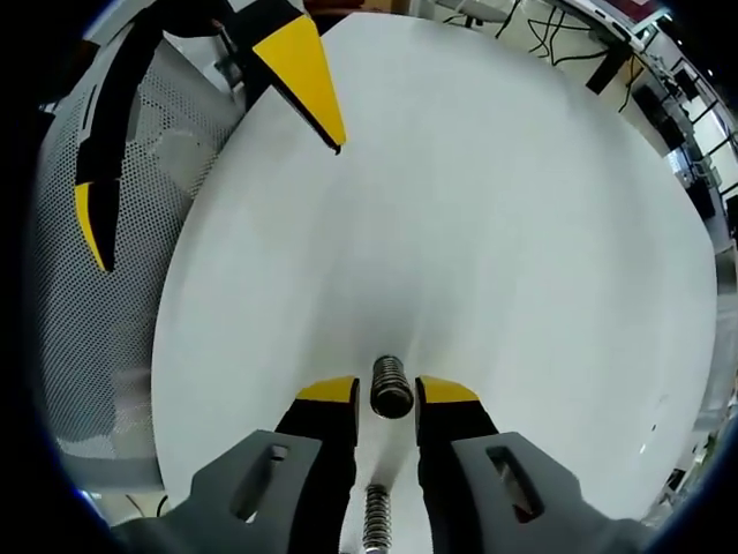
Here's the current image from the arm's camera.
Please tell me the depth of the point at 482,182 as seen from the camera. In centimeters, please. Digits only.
15.5
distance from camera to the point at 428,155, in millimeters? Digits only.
159
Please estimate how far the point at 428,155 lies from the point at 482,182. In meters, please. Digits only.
0.043
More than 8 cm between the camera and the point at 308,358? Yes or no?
Yes
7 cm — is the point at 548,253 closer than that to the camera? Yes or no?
No
